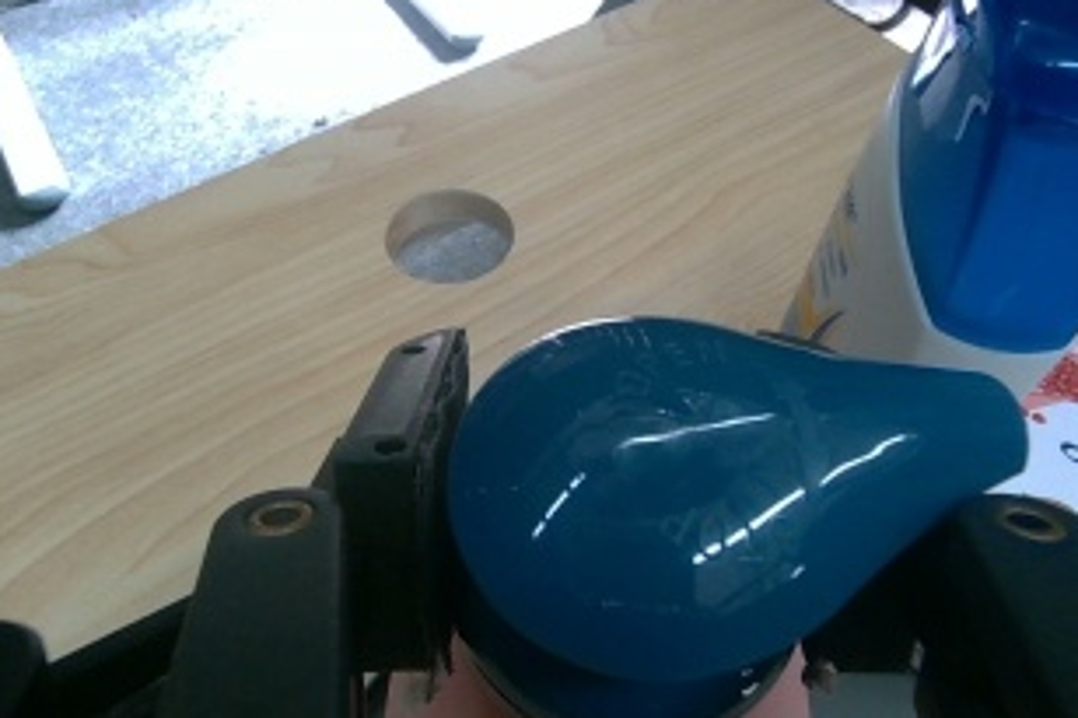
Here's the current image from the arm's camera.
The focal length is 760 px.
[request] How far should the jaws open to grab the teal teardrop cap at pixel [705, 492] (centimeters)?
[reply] I'd put it at 4.9 centimeters.
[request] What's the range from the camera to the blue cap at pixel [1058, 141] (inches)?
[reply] That's 3.5 inches.
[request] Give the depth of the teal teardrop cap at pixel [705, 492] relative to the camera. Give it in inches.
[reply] Depth: 2.8 inches.
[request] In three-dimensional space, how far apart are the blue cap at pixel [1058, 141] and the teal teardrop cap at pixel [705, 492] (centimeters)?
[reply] ~6.3 centimeters
